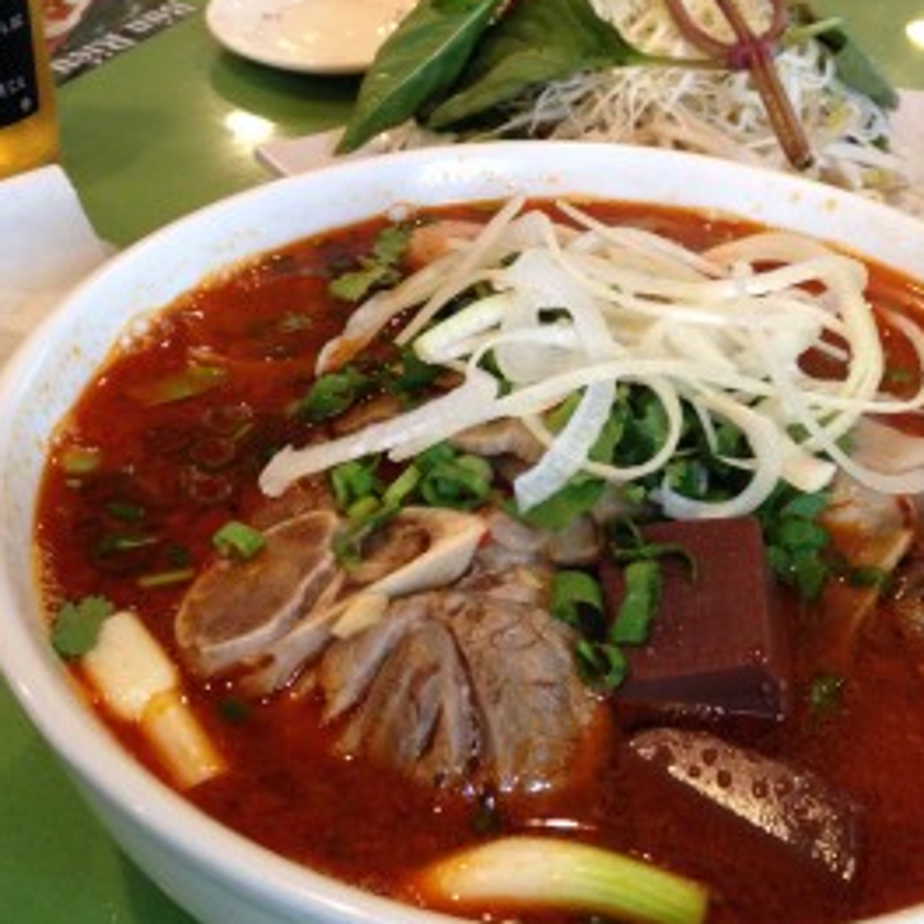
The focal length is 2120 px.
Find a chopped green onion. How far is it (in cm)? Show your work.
Position in the image: (568, 883)
Edge pixels: (425, 869), (708, 901)
Size in the image = sqrt((708 - 425)**2 + (901 - 869)**2) = 285 px
Physical size ~ 4.7 cm
Distance = focal length * physical size / size in the image = 2120 * 4.7 / 285 = 35.0 cm
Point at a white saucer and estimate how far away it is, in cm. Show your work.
Position in the image: (309, 15)
Edge pixels: (208, 22), (414, 5)
Size in the image = sqrt((414 - 208)**2 + (22 - 5)**2) = 207 px
Physical size ~ 6.6 cm
Distance = focal length * physical size / size in the image = 2120 * 6.6 / 207 = 67.6 cm
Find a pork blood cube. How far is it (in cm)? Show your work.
Position in the image: (708, 628)
Edge pixels: (708, 523), (712, 712)
Size in the image = sqrt((712 - 708)**2 + (712 - 523)**2) = 189 px
Physical size ~ 3.3 cm
Distance = focal length * physical size / size in the image = 2120 * 3.3 / 189 = 37.0 cm
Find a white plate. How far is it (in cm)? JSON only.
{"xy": [922, 134], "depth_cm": 61.2}
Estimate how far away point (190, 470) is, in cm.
42.7
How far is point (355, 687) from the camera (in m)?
0.377
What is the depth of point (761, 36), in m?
0.612
